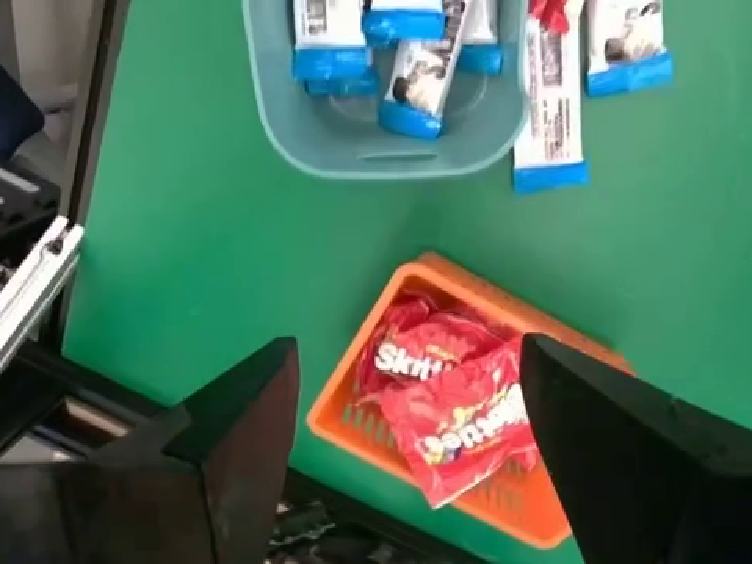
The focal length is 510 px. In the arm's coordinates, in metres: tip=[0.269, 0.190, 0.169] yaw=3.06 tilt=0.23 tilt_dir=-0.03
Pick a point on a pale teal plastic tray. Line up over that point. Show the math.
Pale teal plastic tray: at (326, 135)
Where the gripper would land: (454, 200)
Error right in the image ≈ -0.059 m
Error up in the image ≈ 0.034 m
Image right, in the arm's axes = (cos(yaw), sin(yaw)) = (cos(3.06), sin(3.06)) = (-0.997, 0.082)
Image up, in the arm's axes = (-sin(yaw), cos(yaw)) = (-0.082, -0.997)
Move = error right · image right + error up · image up = -0.059 · (-0.997, 0.082) + 0.034 · (-0.082, -0.997) = (0.056, -0.039) m
Target = tip + move = (0.269, 0.190) + (0.056, -0.039) = (0.325, 0.151) m
Distance to move = √(0.056² + (-0.039)²) = 0.068 m
Lined up before the move (within 0.02 m)? 0.068 ≥ 0.02, so no
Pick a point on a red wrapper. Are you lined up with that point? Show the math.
Red wrapper: at (456, 415)
Where the gripper would land: (454, 200)
Error right in the image ≈ 0.011 m
Error up in the image ≈ -0.098 m
Image right, in the arm's axes = (cos(yaw), sin(yaw)) = (cos(3.06), sin(3.06)) = (-0.997, 0.082)
Image up, in the arm's axes = (-sin(yaw), cos(yaw)) = (-0.082, -0.997)
Move = error right · image right + error up · image up = 0.011 · (-0.997, 0.082) + (-0.098) · (-0.082, -0.997) = (-0.003, 0.099) m
Target = tip + move = (0.269, 0.190) + (-0.003, 0.099) = (0.266, 0.289) m
Distance to move = √((-0.003)² + 0.099²) = 0.099 m
Lined up (within 0.02 m)? 0.099 ≥ 0.02, so no
